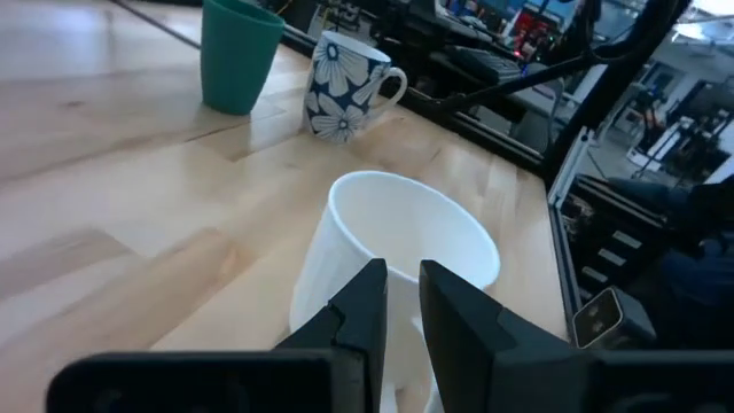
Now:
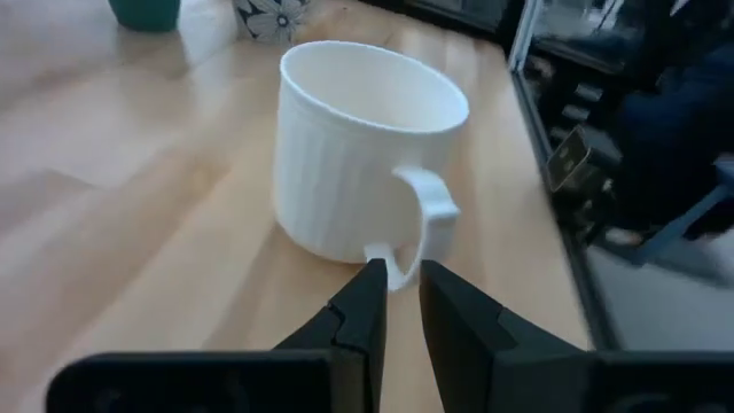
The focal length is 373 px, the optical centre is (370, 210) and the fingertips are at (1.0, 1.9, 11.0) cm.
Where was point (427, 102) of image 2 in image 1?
[458, 247]
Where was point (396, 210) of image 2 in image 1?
[406, 354]
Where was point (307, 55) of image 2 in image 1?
[355, 185]
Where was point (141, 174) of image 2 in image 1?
[177, 249]
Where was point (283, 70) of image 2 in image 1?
[331, 199]
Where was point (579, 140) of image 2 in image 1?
[612, 301]
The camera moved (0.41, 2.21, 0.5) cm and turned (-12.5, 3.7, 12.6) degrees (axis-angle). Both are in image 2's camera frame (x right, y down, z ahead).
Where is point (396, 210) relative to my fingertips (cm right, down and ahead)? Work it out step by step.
Match in image 1: (406, 354)
Lens distortion: small
Without the rotation = (406, 354) rotated by (12.5, -3.7, -12.6) degrees = (401, 259)
Parallax in y = 259 - 210 = 49 px
Pixels from centre = 259 - 210 = 49 px
Depth = (focal length * move down - pixels from centre * move ahead) / parallax = (373 * 2.21 - 49 * 0.5) / 49 = (824.33 - 24.5) / 49 = 799.83 / 49 = 16.3 cm
Right of the camera = (x - centre x) * depth / focal length = (396 - 370) * 16.3 / 373 = 1.1 cm
Down from the camera = (y - centre y) * depth / focal length = (210 - 210) * 16.3 / 373 = 0.0 cm
From the fingertips = (right, down, depth) - fingertips = (1.1, 0.0, 16.3) - (1.0, 1.9, 11.0) = (0.1, -1.9, 5.3) cm
Between the fingers? no
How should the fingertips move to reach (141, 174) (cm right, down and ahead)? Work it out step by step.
Match in image 1: (177, 249)
Lens distortion: small
Without the rotation = (177, 249) rotated by (12.5, -3.7, -12.6) degrees = (153, 213)
Parallax in y = 213 - 174 = 39 px
Pixels from centre = 213 - 210 = 3 px
Depth = (focal length * move down - pixels from centre * move ahead) / parallax = (373 * 2.21 - 3 * 0.5) / 39 = (824.33 - 1.5) / 39 = 822.83 / 39 = 21.1 cm
Right of the camera ≈ -13.1 cm
Down from the camera ≈ -2.0 cm
From the fingertips = (right, down, depth) - fingertips = (-13.1, -2.0, 21.1) - (1.0, 1.9, 11.0) = (-14.1, -3.9, 10.1) cm
Between the fingers? no
